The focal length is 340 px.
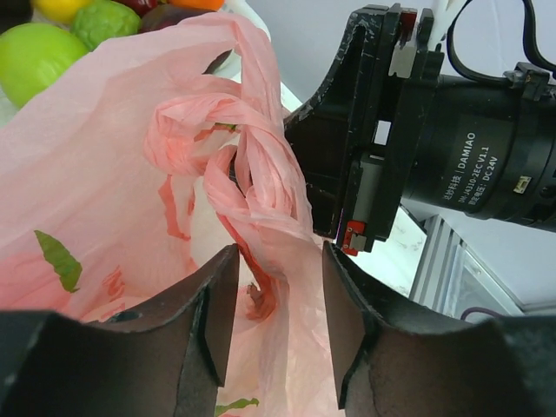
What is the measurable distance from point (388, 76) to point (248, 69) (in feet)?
0.208

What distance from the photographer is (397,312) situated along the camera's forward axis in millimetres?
80

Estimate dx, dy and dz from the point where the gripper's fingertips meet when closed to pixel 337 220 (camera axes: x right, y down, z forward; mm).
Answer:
(28, -14, 16)

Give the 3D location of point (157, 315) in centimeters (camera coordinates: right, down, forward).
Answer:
(-2.8, 2.3, 7.5)

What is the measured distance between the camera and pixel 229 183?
0.518ft

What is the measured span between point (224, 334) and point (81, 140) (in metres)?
0.115

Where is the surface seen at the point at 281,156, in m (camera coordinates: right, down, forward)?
(-0.001, -0.023, 0.146)

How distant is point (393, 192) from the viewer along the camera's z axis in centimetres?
13.7

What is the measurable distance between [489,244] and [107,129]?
702 mm

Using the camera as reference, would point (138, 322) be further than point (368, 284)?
No

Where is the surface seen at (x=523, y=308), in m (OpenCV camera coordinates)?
(0.499, 0.205, 0.698)

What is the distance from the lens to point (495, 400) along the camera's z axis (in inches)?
1.46

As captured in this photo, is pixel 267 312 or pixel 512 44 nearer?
pixel 267 312

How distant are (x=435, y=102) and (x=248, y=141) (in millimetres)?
78

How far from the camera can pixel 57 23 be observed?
0.358 metres

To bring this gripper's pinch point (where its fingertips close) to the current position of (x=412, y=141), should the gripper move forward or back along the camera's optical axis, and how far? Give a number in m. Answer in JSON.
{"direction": "back", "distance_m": 0.027}

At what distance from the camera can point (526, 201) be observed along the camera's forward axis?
13.2cm

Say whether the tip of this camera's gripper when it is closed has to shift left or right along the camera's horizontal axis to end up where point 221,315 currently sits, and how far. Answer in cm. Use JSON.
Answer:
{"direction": "left", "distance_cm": 1.9}

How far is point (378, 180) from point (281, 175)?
0.040 m

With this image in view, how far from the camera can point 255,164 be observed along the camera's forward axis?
14.7 cm

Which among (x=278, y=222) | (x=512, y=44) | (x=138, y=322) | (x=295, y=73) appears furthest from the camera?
(x=295, y=73)

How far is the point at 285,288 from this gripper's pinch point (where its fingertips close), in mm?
21

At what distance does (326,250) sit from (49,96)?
0.446 ft

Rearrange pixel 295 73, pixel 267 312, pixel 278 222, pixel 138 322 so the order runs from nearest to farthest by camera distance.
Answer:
1. pixel 138 322
2. pixel 278 222
3. pixel 267 312
4. pixel 295 73

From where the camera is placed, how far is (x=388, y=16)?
0.115m

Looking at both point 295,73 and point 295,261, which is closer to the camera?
point 295,261

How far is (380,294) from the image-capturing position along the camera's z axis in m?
0.093
